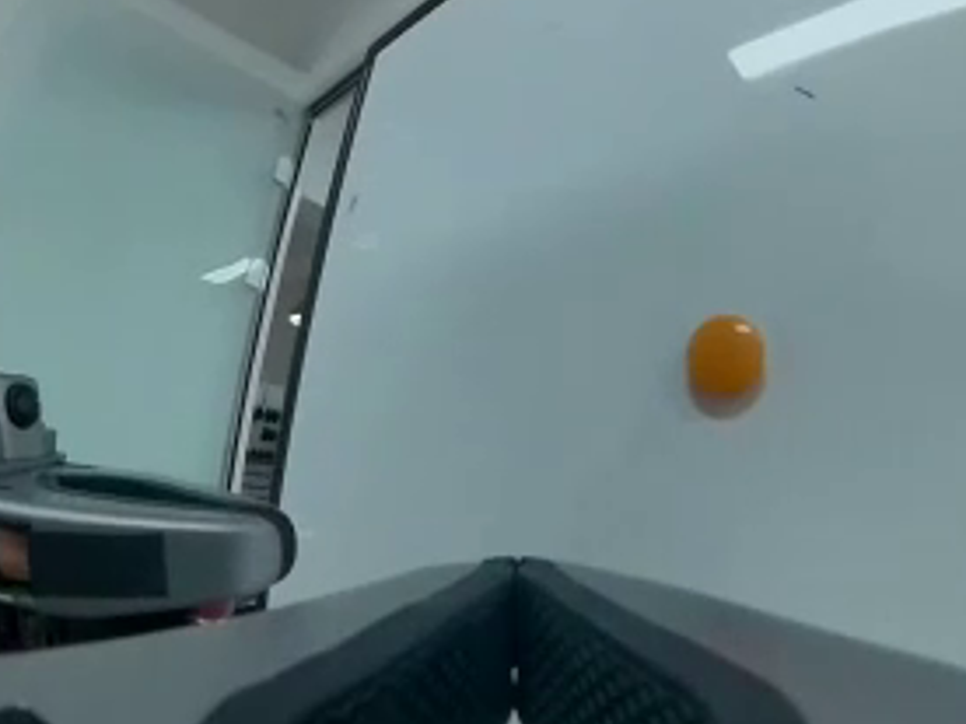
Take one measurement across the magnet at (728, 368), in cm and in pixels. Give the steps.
Actual size ≈ 3.8 cm
Opposite edges: (728, 316), (728, 414)
Apparent size = 414 − 316 = 98 px
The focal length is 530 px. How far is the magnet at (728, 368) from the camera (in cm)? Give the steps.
Distance from the camera = focal length × actual size ÷ apparent size = 530 × 3.8 ÷ 98 = 20.6 cm
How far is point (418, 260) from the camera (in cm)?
37.6
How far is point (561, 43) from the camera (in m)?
0.333
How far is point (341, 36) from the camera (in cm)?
167.5
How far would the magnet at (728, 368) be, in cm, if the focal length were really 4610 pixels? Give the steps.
Distance from the camera = focal length × actual size ÷ apparent size = 4610 × 3.8 ÷ 98 = 178.8 cm
